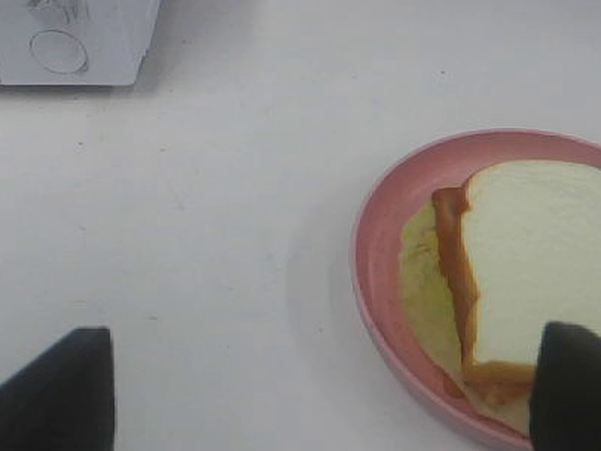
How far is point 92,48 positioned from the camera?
0.50 m

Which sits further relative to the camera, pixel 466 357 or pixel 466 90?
pixel 466 90

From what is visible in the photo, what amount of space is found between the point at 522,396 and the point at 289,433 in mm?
115

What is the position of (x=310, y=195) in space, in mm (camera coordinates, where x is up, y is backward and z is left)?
(19, -472, -6)

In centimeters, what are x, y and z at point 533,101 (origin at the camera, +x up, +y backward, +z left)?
(8.9, -52.7, -16.8)

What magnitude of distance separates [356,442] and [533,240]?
13.5cm

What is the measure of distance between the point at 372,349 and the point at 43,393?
1.041ft

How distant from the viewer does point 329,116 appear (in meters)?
0.52

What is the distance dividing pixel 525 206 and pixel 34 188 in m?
0.30

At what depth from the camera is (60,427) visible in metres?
0.10

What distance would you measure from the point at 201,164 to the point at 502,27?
27.2cm

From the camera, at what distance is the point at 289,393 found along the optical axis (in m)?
0.39

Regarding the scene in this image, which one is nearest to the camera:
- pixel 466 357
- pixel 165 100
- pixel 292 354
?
pixel 466 357

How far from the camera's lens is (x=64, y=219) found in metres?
0.46

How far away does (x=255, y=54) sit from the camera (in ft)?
1.86

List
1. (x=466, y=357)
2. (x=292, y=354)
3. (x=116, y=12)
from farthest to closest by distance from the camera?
(x=116, y=12) → (x=292, y=354) → (x=466, y=357)

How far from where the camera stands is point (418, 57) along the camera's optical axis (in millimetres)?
562

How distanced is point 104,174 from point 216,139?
7.7 cm

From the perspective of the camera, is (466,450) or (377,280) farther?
(377,280)

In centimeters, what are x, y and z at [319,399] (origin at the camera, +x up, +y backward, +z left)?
(-8.8, -38.3, -1.0)

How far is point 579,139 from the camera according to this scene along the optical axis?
455mm

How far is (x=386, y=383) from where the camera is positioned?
0.39 metres

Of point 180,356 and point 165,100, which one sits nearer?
point 180,356
